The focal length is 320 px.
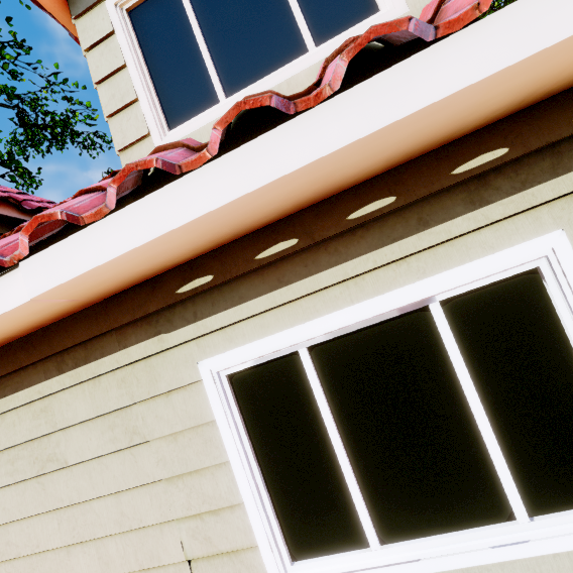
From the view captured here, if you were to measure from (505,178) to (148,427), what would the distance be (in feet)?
7.96

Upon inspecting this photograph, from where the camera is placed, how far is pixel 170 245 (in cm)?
163

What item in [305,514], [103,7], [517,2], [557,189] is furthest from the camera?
[103,7]

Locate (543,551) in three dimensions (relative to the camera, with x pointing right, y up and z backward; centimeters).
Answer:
(120, -125, -150)

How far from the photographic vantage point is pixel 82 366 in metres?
2.12

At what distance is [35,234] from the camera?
1.69 m

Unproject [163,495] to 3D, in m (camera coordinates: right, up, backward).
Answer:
(-0.77, -1.31, -1.95)

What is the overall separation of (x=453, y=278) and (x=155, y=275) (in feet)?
5.60

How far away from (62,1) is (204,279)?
2.23m

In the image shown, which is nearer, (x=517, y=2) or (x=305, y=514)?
(x=517, y=2)

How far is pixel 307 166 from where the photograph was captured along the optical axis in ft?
4.42

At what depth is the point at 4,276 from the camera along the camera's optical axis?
1678 millimetres

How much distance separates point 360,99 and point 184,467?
2.14 m

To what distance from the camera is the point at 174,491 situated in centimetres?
194

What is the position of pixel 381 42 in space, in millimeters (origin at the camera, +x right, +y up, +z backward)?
(448, 1146, -1580)

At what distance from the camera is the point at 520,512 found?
5.10ft

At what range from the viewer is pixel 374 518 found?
1.72 m

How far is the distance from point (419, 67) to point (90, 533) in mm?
3142

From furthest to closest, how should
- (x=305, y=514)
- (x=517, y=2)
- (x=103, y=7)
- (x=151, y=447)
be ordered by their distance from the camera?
(x=103, y=7), (x=151, y=447), (x=305, y=514), (x=517, y=2)

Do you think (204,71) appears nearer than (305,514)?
No

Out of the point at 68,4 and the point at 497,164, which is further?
the point at 68,4

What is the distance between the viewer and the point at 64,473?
2.13 meters

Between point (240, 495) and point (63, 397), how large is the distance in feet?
4.53
